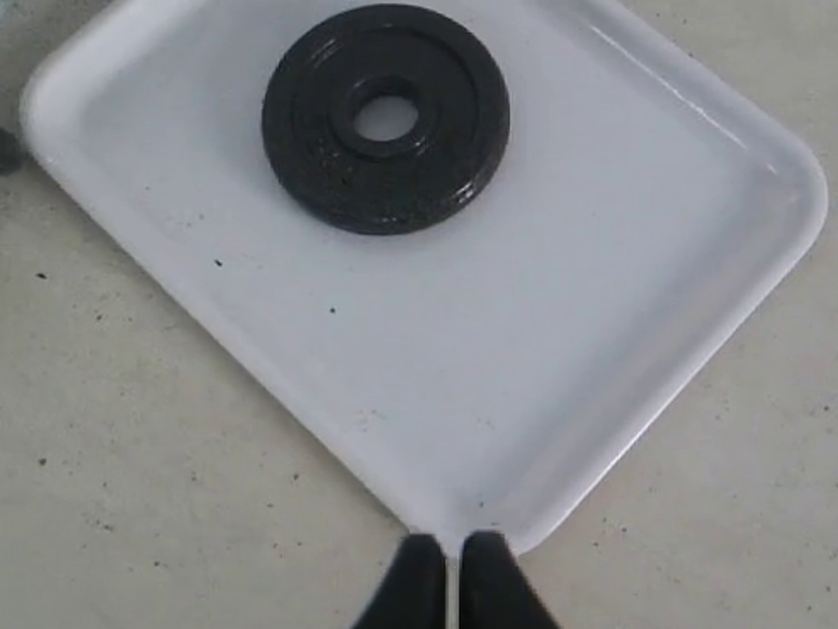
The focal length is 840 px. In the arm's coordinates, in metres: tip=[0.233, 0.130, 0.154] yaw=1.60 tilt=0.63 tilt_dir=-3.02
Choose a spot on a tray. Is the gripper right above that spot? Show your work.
Tray: at (481, 359)
Where the gripper would land: (479, 599)
Error right in the image: about -0.001 m
Error up in the image: about 0.083 m
Image right, in the arm's axes = (cos(yaw), sin(yaw)) = (cos(1.60), sin(1.60)) = (-0.029, 1.000)
Image up, in the arm's axes = (-sin(yaw), cos(yaw)) = (-1.000, -0.029)
Move = error right * image right + error up * image up = -0.001 * (-0.029, 1.000) + 0.083 * (-1.000, -0.029) = (-0.083, -0.003) m
New position = tip + move = (0.233, 0.130) + (-0.083, -0.003) = (0.150, 0.127) m
Distance to move = sqrt((-0.083)^2 + (-0.003)^2) = 0.083 m
Lined up (within 0.02 m)? 0.083 >= 0.02, so no
